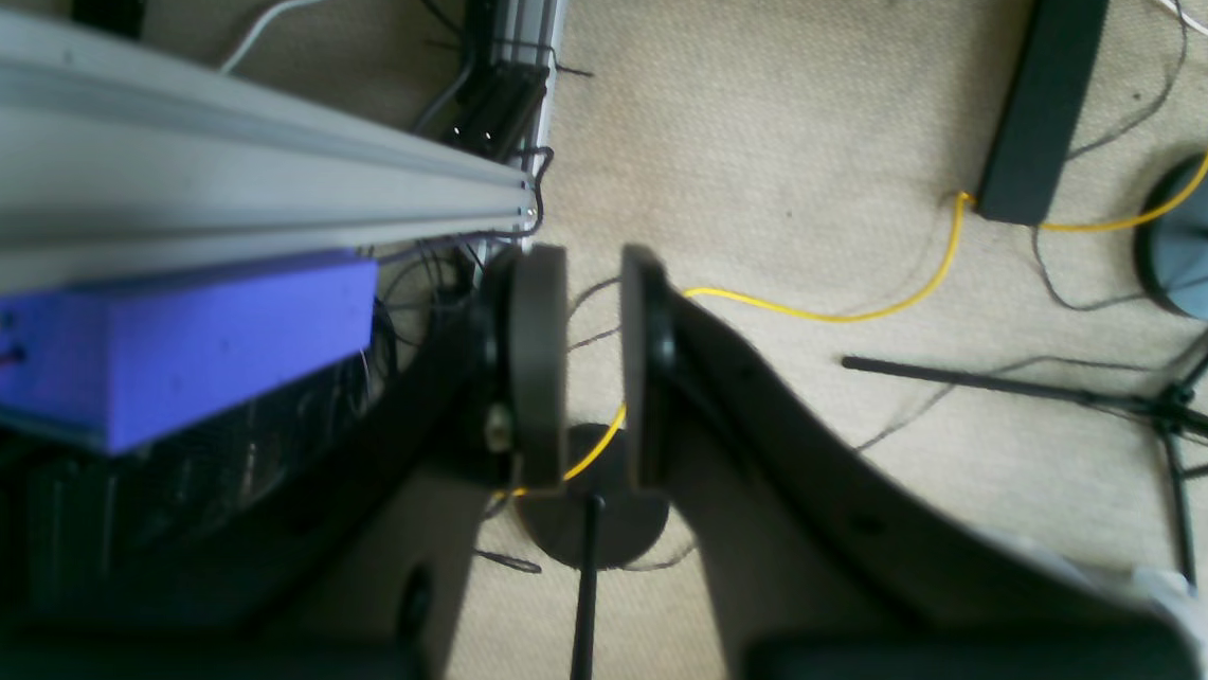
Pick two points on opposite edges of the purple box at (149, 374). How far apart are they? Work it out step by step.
Physical size ≈ 4.1 cm
Edges: (138, 281), (158, 437)
Size in the image = √((158 - 138)² + (437 - 281)²) = 157 px
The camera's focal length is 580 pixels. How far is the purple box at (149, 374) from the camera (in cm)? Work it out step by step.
Distance = focal length × physical size / size in the image = 580 × 4.1 / 157 = 15.1 cm
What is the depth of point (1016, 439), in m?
0.78
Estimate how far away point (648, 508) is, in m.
0.80
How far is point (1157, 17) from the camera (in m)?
0.67
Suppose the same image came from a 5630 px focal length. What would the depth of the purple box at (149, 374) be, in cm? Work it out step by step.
Distance = focal length × physical size / size in the image = 5630 × 4.1 / 157 = 147.0 cm
